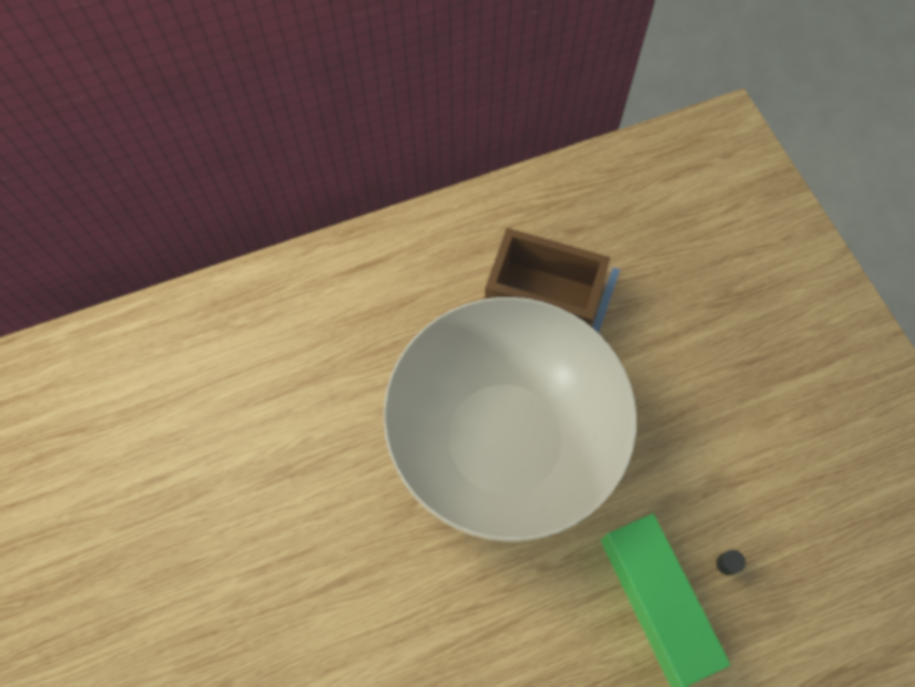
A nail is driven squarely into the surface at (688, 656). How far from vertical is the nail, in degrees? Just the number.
0
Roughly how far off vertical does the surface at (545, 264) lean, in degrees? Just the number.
1
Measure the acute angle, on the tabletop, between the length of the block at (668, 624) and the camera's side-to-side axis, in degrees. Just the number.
67
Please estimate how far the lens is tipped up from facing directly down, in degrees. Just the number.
22
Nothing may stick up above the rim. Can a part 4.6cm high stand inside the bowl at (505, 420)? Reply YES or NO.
YES.
